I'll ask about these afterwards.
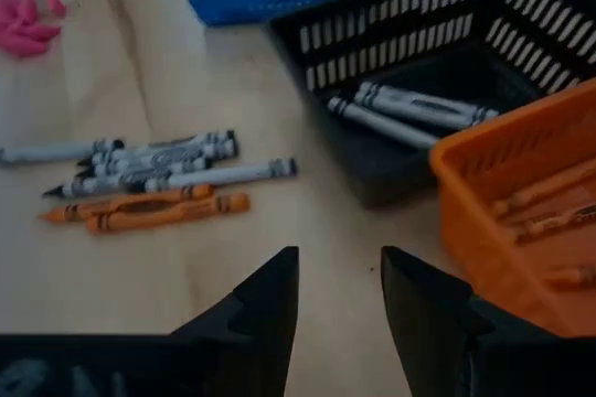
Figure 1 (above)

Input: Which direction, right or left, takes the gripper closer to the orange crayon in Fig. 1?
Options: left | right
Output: left
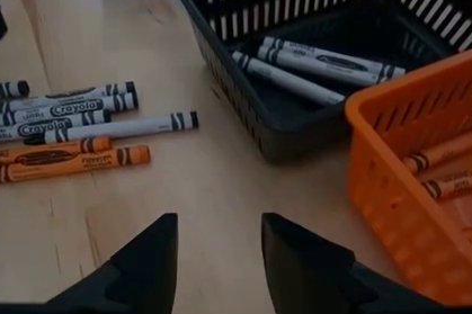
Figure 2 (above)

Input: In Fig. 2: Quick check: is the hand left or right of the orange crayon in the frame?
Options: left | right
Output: right
